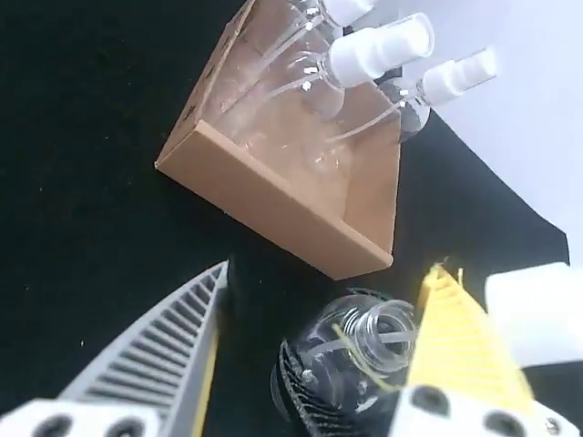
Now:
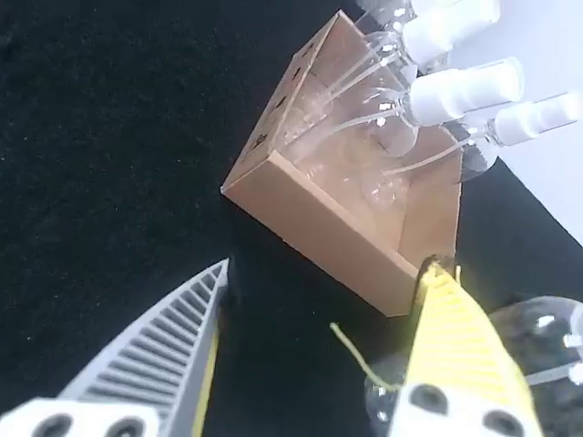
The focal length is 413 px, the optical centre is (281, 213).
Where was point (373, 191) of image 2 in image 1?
[317, 159]
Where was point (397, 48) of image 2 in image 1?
[319, 12]
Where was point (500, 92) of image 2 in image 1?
[412, 49]
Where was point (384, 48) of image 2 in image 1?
[308, 11]
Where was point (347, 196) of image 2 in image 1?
[289, 164]
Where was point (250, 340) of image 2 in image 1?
hidden
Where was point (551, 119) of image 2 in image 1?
[473, 76]
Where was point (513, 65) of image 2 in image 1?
[422, 21]
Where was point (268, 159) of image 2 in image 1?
[195, 130]
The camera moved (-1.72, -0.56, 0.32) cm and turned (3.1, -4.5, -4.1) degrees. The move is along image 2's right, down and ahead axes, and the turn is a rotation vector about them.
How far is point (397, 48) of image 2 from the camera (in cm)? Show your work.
In image 1: (319, 12)
Lens distortion: small
With the camera's turn undone = (319, 12) rotated by (-3.1, 4.5, 4.1) degrees = (364, 41)
Shift in x = 364 - 397 = -33 px
Pixels from centre = 364 - 281 = 83 px
Depth = (focal length * move right - pixels from centre * move ahead) / shift = (413 * (-1.72) - 83 * 0.32) / (-33) = (-710.36 - 26.56) / (-33) = -736.92 / (-33) = 22.3 cm
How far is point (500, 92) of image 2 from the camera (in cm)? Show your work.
In image 1: (412, 49)
Lens distortion: small
With the camera's turn undone = (412, 49) rotated by (-3.1, 4.5, 4.1) degrees = (457, 81)
Shift in x = 457 - 500 = -43 px
Pixels from centre = 457 - 281 = 176 px
Depth = (focal length * move right - pixels from centre * move ahead) / shift = (413 * (-1.72) - 176 * 0.32) / (-43) = (-710.36 - 56.32) / (-43) = -766.68 / (-43) = 17.8 cm
